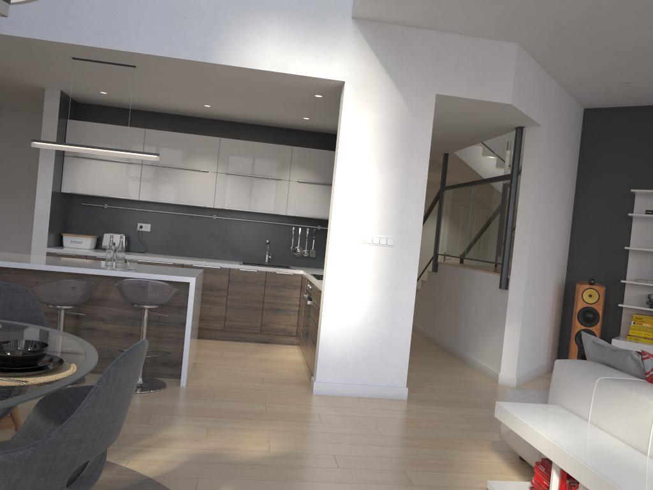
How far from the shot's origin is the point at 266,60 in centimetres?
438

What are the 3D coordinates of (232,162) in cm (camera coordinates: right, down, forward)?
(-107, -94, 642)

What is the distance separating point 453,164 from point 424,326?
2874 mm

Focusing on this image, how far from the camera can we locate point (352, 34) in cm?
447

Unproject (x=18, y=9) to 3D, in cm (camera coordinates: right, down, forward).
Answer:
(-225, -171, 412)

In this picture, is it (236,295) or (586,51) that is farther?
(236,295)

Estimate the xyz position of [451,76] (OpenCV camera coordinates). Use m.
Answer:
(1.02, -1.36, 4.59)

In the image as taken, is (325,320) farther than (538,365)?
No

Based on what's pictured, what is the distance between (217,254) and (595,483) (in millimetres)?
5237

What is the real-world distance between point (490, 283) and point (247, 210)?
2790mm

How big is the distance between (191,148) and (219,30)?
7.27 feet

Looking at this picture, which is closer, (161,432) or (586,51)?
(161,432)

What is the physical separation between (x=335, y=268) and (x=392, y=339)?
2.45 feet

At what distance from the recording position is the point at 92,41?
4204mm

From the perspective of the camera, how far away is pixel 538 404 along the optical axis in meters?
2.98

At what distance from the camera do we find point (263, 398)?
4.28m

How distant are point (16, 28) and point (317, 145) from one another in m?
3.50

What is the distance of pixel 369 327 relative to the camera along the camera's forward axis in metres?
4.57

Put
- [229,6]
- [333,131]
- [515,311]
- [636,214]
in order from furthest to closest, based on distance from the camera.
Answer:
[333,131]
[636,214]
[515,311]
[229,6]

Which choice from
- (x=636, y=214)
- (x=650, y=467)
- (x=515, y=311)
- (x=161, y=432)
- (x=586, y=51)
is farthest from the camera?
(x=636, y=214)

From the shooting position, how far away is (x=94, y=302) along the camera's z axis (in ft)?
14.6

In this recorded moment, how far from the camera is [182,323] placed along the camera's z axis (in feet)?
15.0

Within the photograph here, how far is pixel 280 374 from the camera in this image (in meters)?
5.02
